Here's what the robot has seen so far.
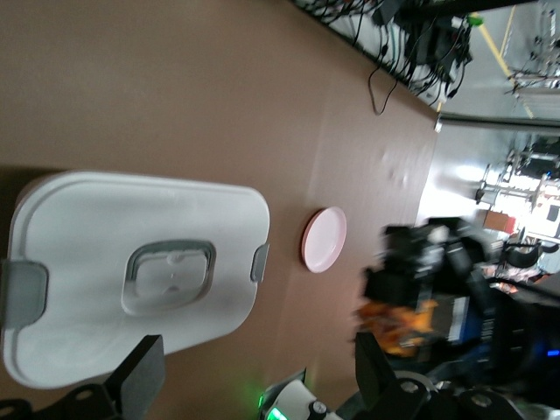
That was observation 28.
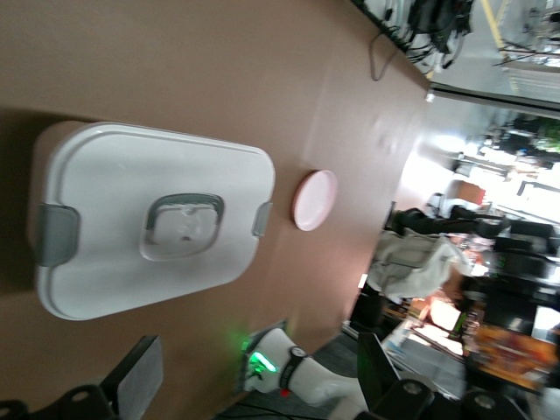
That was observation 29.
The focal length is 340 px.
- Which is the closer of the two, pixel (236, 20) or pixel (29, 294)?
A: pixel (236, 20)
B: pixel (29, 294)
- B: pixel (29, 294)
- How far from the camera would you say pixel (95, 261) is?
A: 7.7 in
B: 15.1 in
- B: 15.1 in
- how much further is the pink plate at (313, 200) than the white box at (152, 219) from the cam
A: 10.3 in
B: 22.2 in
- B: 22.2 in
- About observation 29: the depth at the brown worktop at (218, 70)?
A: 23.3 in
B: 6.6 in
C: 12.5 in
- A: 23.3 in
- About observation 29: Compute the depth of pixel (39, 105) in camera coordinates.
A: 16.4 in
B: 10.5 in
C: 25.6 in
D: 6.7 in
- A: 16.4 in
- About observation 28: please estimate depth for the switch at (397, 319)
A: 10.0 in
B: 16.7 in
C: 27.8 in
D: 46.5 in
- A: 10.0 in
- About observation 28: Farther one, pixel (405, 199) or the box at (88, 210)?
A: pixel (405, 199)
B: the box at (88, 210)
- A: pixel (405, 199)
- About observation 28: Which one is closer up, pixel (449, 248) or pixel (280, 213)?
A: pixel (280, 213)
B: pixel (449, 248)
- B: pixel (449, 248)
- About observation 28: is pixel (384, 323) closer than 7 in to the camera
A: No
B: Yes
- A: No
